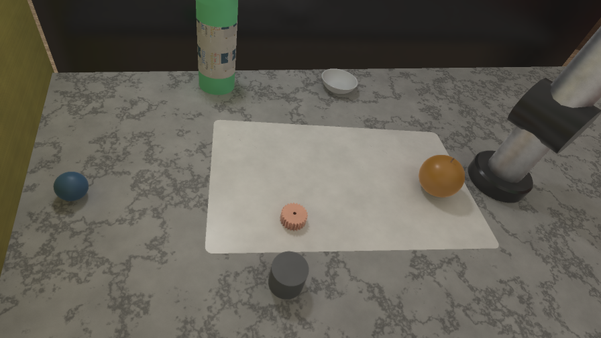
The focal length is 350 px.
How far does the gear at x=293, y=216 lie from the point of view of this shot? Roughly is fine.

0.54 meters.

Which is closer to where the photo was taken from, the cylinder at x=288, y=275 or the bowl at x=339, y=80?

The cylinder.

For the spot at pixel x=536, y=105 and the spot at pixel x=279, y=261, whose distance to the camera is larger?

The spot at pixel x=536, y=105.

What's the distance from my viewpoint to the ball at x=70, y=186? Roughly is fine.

0.49 meters.

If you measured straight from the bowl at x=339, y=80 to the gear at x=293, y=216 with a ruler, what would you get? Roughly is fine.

0.44 meters.

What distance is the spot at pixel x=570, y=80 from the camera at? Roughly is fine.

0.54 meters.

